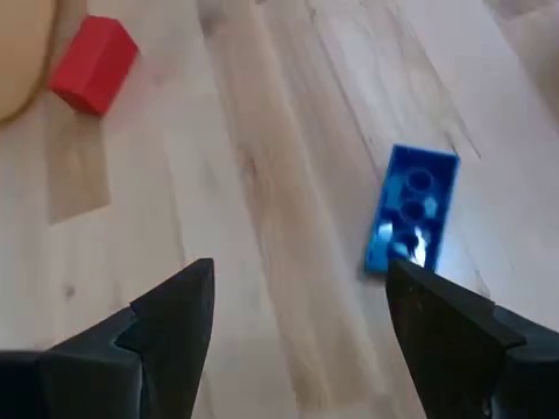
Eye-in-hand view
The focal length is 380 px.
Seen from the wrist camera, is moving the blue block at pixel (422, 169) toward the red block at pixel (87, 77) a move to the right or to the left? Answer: left
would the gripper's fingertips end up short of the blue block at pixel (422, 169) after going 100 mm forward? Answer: no
